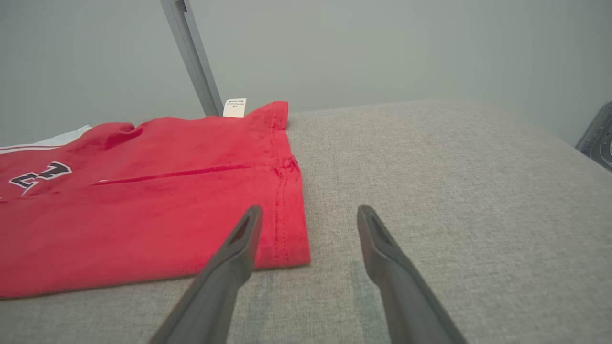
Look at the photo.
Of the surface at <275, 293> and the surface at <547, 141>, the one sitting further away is the surface at <547, 141>.
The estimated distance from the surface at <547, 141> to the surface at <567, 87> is 21.6 inches.
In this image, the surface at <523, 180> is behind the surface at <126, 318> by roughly 2.3 inches.
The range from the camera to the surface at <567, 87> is 20.9 inches.
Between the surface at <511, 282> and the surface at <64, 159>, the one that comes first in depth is the surface at <511, 282>.
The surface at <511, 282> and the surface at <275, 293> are 4.7 inches apart.
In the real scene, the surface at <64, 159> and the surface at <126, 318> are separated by 8.1 inches, point to point.
